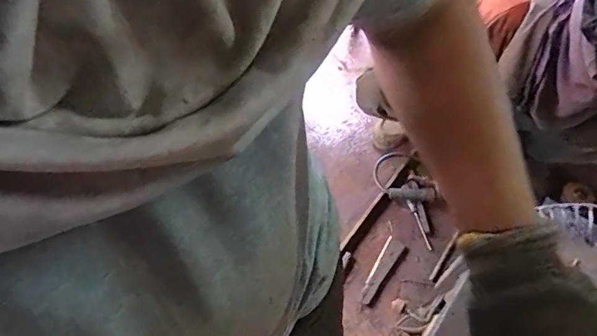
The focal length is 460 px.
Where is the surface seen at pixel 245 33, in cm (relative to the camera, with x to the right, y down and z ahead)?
(-2.2, -5.6, 18.9)

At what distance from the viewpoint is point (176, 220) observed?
239 mm

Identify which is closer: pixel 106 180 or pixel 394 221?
pixel 106 180

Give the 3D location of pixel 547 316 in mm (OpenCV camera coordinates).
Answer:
(173, 103, 320)

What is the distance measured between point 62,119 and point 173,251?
10.4 centimetres

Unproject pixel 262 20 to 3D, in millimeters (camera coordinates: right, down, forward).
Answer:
(-15, -60, 188)

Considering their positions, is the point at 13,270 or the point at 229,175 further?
the point at 229,175

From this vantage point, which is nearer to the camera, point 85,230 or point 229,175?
point 85,230

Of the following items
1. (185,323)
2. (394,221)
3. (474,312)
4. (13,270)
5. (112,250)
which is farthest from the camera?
(394,221)

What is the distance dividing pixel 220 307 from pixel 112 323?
7.0cm

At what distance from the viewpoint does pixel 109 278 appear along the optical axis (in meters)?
0.23

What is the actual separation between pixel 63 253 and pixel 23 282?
2.0 cm

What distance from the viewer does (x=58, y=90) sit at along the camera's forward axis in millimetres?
167

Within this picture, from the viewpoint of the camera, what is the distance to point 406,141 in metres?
1.43

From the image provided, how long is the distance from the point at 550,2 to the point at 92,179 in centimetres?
94.8

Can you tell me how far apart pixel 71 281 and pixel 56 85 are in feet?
0.34

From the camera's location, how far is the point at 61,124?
16.6cm

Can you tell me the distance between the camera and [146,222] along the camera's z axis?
0.23m

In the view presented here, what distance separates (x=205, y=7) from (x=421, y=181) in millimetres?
1277

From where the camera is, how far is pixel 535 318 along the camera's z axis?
32.4 centimetres

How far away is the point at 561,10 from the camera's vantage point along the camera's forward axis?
0.86 metres

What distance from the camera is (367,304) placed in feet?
4.09

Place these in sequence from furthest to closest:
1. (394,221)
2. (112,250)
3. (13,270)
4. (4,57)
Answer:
1. (394,221)
2. (112,250)
3. (13,270)
4. (4,57)
